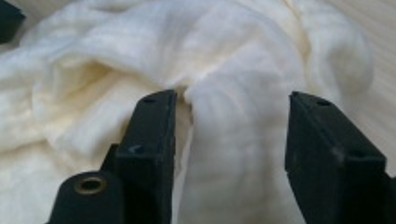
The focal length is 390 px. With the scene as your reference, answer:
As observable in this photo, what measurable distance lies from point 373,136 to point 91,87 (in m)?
0.12

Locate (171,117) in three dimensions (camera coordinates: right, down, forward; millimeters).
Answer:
(-6, 1, 87)

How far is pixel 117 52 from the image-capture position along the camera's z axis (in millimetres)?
121

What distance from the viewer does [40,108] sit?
143 mm

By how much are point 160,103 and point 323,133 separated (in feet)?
0.12

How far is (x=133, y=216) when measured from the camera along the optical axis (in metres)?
0.07

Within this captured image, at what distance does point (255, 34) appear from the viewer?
0.12 meters

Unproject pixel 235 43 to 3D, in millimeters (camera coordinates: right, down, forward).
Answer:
(12, -22, 125)

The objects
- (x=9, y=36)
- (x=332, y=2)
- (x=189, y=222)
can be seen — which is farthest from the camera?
(x=332, y=2)

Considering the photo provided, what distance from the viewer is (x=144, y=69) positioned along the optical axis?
120mm

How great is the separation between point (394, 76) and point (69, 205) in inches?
6.52

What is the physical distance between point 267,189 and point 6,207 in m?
0.09

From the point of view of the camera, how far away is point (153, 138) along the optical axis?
7.6cm

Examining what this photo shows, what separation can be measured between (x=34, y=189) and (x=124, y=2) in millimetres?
82

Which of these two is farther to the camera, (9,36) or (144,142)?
(9,36)

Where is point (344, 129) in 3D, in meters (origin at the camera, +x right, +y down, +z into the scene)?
(0.030, 0.004, 0.079)

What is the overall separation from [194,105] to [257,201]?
0.103 feet

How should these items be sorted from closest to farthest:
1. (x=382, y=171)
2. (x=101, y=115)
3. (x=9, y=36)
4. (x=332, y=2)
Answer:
(x=382, y=171) → (x=101, y=115) → (x=9, y=36) → (x=332, y=2)

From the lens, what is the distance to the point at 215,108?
10.7 centimetres

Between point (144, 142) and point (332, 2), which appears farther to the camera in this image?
point (332, 2)

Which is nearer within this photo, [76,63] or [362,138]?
[362,138]

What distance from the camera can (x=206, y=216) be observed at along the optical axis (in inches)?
4.08

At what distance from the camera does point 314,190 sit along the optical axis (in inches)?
3.18
